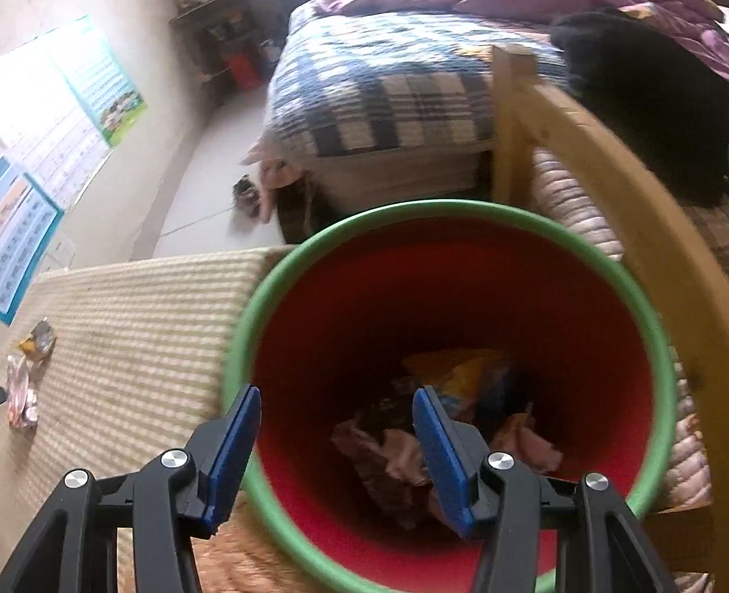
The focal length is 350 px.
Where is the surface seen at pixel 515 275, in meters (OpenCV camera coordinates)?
(0.114, -0.016, 0.242)

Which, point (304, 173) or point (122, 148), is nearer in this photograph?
point (304, 173)

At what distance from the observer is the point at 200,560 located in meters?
0.11

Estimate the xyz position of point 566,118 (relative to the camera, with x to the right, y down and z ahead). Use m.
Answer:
(0.141, -0.122, 0.186)

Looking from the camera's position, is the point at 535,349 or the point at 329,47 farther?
the point at 329,47

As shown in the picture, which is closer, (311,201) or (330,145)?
(330,145)

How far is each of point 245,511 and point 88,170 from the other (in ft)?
3.95

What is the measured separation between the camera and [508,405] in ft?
0.94

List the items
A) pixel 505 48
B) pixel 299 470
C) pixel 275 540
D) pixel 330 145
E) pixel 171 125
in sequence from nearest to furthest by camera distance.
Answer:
pixel 275 540, pixel 299 470, pixel 505 48, pixel 330 145, pixel 171 125

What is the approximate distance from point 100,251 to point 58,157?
0.35 metres

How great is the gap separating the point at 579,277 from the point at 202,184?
1.44m

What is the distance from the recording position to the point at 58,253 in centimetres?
68.3

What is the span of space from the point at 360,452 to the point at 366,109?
0.34 m

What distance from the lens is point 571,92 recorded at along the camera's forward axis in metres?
0.30

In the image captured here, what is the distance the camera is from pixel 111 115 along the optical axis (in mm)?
934

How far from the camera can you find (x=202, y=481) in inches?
2.55

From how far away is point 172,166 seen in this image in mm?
1339

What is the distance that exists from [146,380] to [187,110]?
1868 millimetres

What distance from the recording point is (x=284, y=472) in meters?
0.17

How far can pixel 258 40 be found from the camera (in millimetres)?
1768

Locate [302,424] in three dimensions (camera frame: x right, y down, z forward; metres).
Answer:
(-0.043, 0.090, 0.231)

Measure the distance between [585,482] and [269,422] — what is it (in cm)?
16.5

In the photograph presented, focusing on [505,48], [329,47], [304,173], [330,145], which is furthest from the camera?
[329,47]
